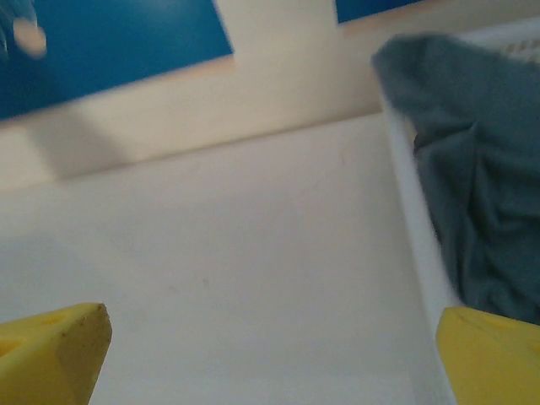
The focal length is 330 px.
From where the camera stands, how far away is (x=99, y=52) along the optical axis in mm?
401

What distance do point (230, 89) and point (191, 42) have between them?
74 millimetres

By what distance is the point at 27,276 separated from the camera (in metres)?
0.445

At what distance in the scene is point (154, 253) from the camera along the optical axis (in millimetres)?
405

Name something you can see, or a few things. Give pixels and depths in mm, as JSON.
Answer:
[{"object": "t-shirt", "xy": [472, 185], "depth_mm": 257}]

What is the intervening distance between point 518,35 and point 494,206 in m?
0.184

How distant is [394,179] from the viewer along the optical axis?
0.368 metres

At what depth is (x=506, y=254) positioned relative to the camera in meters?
0.255

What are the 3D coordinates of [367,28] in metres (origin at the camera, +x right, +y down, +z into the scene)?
(0.112, -0.197, 0.373)

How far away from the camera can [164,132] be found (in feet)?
1.616

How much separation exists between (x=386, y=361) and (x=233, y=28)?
0.370 metres

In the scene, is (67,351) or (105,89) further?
(105,89)

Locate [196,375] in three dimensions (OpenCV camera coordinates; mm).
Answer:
(-65, 157, 298)

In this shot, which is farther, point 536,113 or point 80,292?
point 80,292

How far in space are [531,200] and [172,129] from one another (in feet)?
1.413

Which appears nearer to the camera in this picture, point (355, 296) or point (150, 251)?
point (355, 296)

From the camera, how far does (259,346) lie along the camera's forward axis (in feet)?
0.978

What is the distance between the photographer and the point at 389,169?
0.380m
